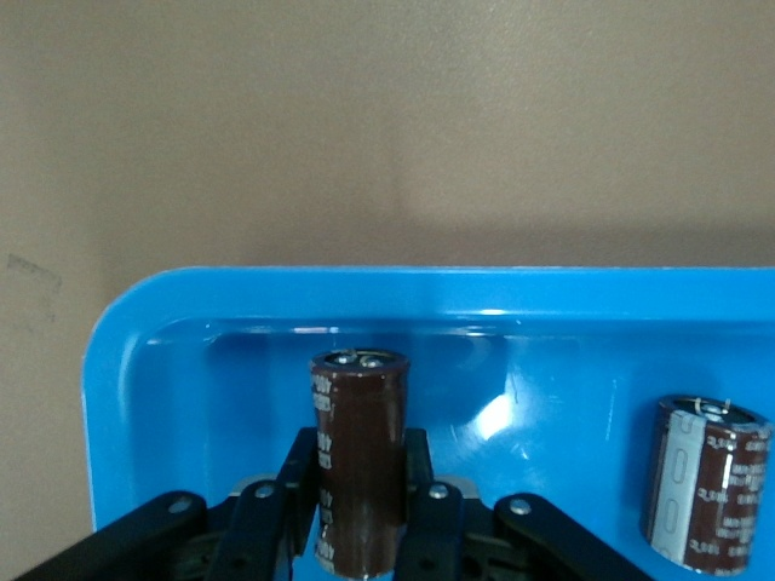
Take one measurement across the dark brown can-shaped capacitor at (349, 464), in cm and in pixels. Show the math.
Physical size ~ 2.4 cm
Opposite edges: (319, 465), (406, 463)
Apparent size = sqrt((406 - 319)**2 + (465 - 463)**2) = 87 px
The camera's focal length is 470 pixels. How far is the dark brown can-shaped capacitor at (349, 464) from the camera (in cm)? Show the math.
Depth = focal length * physical size / apparent size = 470 * 2.4 / 87 = 13.0 cm
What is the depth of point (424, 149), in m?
0.15
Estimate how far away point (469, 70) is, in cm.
14.8
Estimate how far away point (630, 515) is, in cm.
16.6
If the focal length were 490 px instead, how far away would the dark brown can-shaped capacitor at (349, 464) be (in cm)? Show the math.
Depth = focal length * physical size / apparent size = 490 * 2.4 / 87 = 13.5 cm
